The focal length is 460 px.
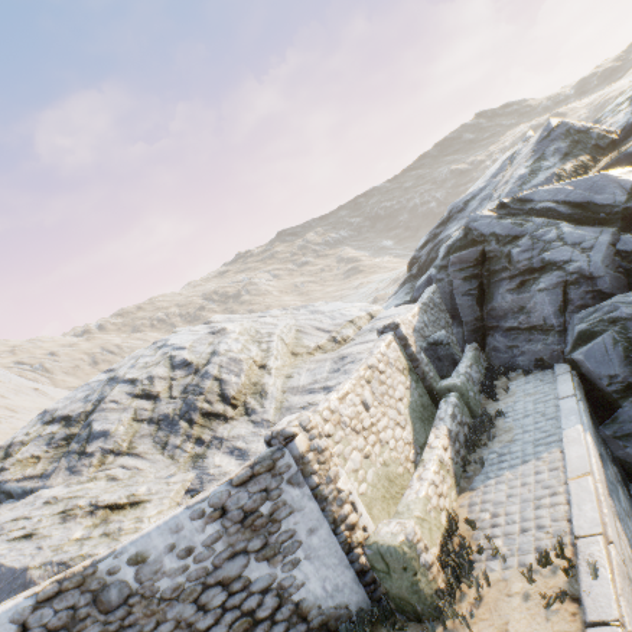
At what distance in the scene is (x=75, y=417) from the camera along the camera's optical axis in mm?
16888

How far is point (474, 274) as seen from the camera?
50.1 ft

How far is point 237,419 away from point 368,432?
579cm

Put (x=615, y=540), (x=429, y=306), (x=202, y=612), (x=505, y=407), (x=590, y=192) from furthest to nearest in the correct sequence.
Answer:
(x=429, y=306)
(x=590, y=192)
(x=505, y=407)
(x=202, y=612)
(x=615, y=540)

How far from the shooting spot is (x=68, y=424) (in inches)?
657

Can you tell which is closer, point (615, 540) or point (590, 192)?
point (615, 540)

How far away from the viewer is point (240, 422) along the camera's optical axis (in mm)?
13746

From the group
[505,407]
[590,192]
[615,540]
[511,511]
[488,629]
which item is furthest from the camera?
[590,192]

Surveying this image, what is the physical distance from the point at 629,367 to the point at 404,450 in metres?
5.58

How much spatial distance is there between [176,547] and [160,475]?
5.63 m

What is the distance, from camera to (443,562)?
23.8 feet

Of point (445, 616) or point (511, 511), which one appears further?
point (511, 511)

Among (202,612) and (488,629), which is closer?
(488,629)

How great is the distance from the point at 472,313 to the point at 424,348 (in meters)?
2.79

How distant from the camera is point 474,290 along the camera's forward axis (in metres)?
15.3

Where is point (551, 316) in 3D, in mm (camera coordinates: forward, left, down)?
(12513, -6342, -2)

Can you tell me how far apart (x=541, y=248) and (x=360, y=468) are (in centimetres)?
854

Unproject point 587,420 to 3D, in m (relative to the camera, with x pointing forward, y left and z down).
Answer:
(9.78, -5.64, 2.15)

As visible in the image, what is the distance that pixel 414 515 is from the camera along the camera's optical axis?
7696 mm

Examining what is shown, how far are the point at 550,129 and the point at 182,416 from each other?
744 inches

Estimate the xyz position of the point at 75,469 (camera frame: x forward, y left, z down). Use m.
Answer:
(13.50, 6.94, 4.40)

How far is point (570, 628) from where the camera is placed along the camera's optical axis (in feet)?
18.4

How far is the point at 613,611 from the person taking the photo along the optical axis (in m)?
5.37
